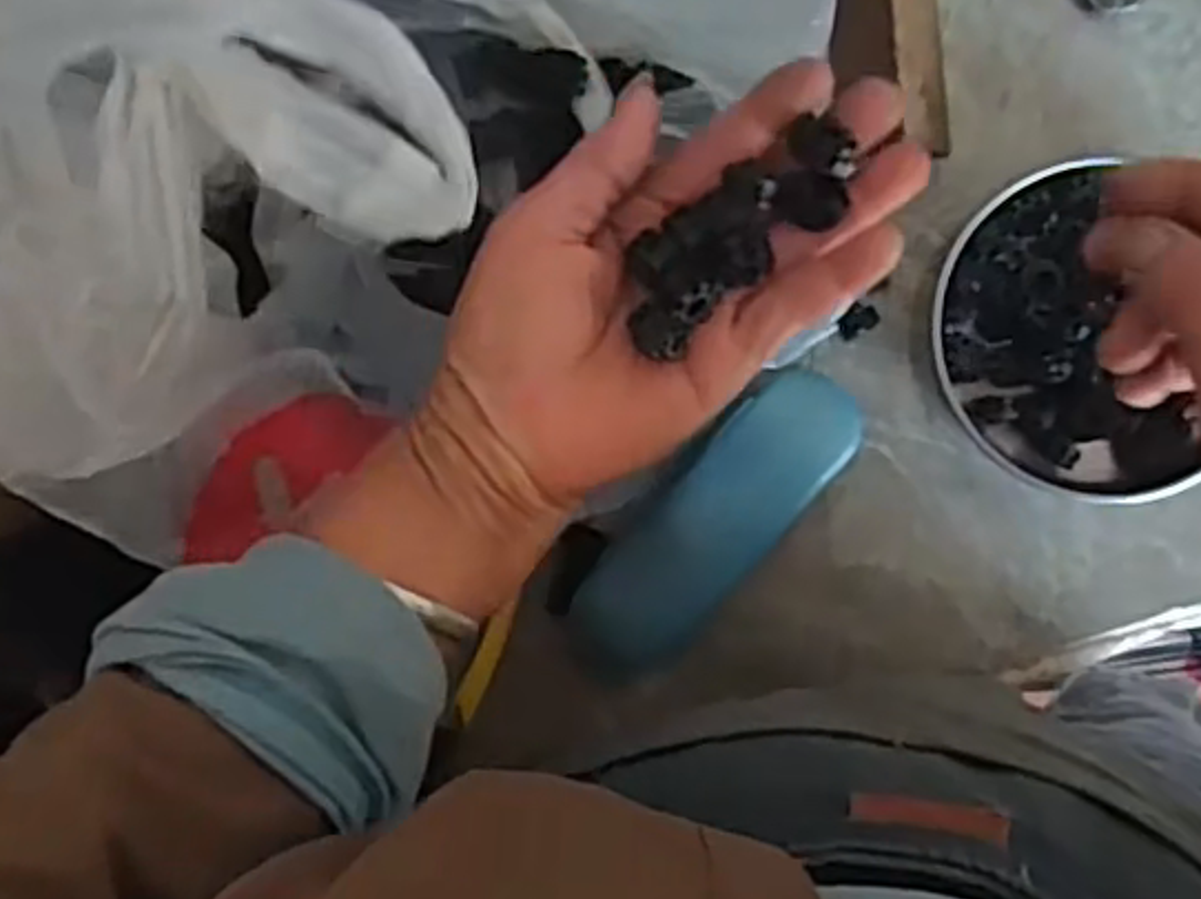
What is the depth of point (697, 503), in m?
0.511
